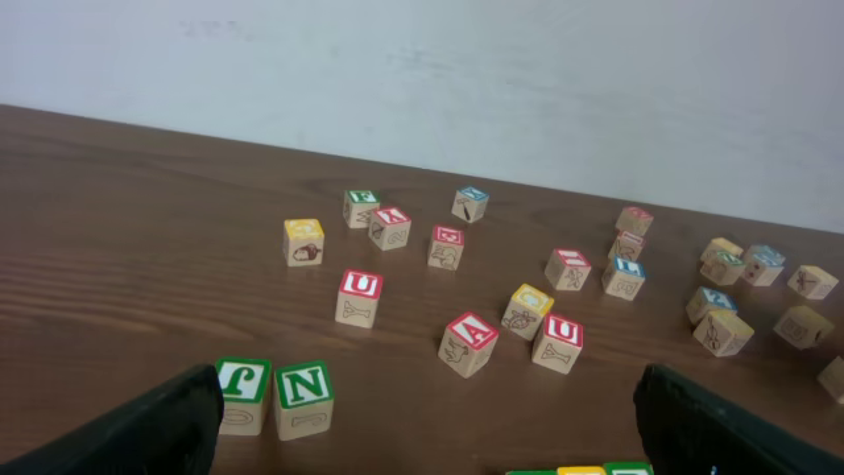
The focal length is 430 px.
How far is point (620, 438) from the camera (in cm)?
29.4
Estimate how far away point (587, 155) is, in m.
0.637
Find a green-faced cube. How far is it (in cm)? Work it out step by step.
Location: (303, 381)
Endpoints: (297, 364), (309, 434)
Size in the image = sqrt((309 - 297)^2 + (434 - 364)^2) = 71 px
True size: about 4.1 cm
Depth = focal length * true size / size in the image = 430 * 4.1 / 71 = 24.8 cm
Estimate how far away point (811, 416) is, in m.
0.352
